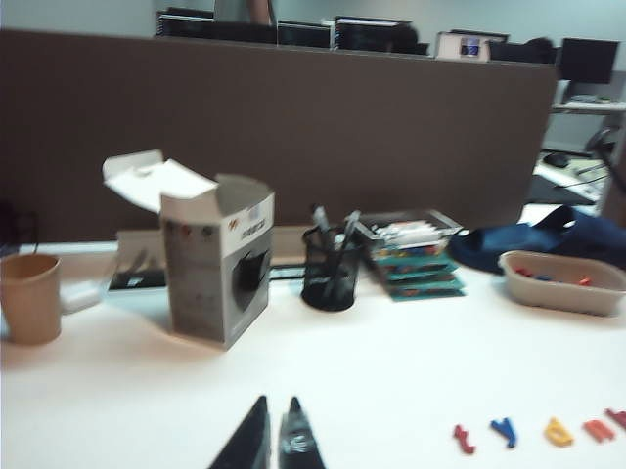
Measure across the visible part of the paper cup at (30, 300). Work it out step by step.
Physical span ≈ 10.8 cm
Edge pixels: (30, 254), (30, 344)
Span in the image = 344 - 254 = 90 px
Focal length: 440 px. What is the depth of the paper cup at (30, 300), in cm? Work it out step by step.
Depth = focal length × physical span / span in the image = 440 × 10.8 / 90 = 52.8 cm
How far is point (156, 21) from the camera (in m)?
2.210
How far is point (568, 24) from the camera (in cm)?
418.4
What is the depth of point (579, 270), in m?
0.754
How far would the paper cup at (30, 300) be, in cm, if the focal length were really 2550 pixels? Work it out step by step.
Depth = focal length × physical span / span in the image = 2550 × 10.8 / 90 = 306.0 cm
